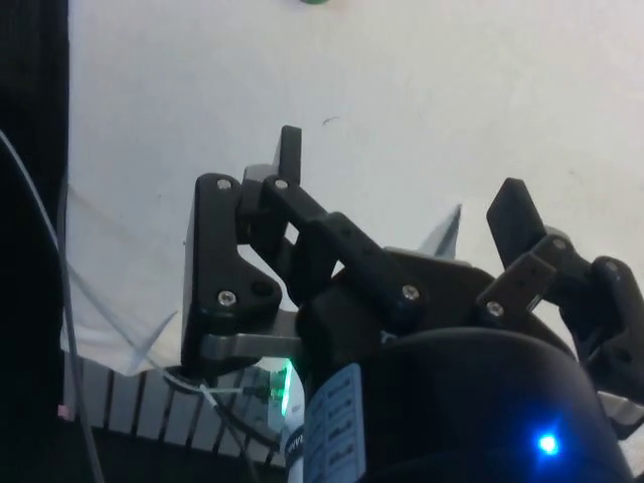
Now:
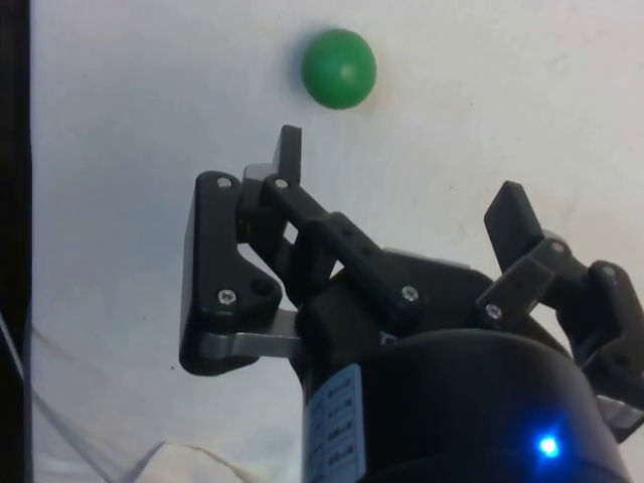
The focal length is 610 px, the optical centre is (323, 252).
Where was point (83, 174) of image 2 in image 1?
[110, 66]
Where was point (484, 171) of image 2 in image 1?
[437, 65]
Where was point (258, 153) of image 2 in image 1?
[252, 48]
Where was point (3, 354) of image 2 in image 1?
[43, 232]
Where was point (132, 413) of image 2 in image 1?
[151, 284]
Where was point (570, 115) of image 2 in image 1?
[504, 15]
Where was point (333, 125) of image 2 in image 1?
[313, 23]
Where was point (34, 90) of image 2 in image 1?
out of view
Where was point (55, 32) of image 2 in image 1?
out of view
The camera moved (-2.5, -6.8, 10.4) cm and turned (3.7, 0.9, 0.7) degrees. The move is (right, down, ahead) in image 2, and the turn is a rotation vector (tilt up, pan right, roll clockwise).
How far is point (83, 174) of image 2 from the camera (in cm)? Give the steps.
Same point in image 1: (110, 66)
Lens distortion: small
With the camera's turn undone = (110, 66) rotated by (-3.7, -0.9, -0.7) degrees = (101, 110)
Shift in y = 110 - 174 = -64 px
Pixels from centre = 110 - 252 = -142 px
Depth = (focal length · move down - pixels from centre · move ahead) / shift = (610 · (-6.8) - (-142) · 10.4) / (-64) = (-4148 - (-1476.8)) / (-64) = -2671.2 / (-64) = 41.7 cm
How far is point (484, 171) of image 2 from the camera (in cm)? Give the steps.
Same point in image 1: (437, 65)
Lens distortion: small
With the camera's turn undone = (437, 65) rotated by (-3.7, -0.9, -0.7) degrees = (423, 106)
Shift in y = 106 - 171 = -65 px
Pixels from centre = 106 - 252 = -146 px
Depth = (focal length · move down - pixels from centre · move ahead) / shift = (610 · (-6.8) - (-146) · 10.4) / (-65) = (-4148 - (-1518.4)) / (-65) = -2629.6 / (-65) = 40.5 cm
